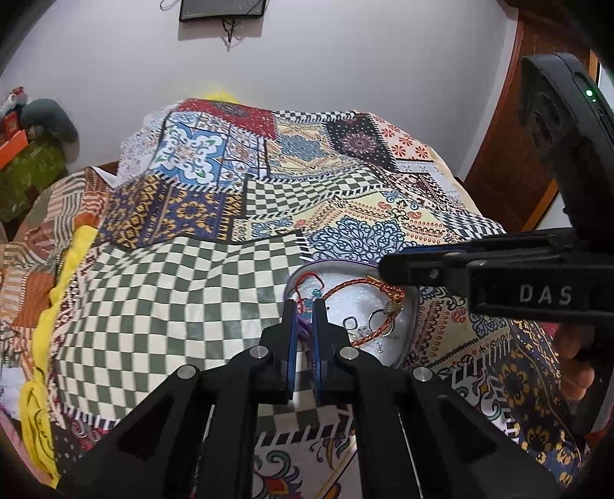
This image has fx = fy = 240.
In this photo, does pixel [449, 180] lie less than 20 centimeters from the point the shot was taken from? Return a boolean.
false

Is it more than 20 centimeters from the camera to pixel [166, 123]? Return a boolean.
true

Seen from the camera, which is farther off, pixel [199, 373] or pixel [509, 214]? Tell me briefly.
Pixel [509, 214].

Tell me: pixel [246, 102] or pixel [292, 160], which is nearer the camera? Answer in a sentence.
The closer one is pixel [292, 160].

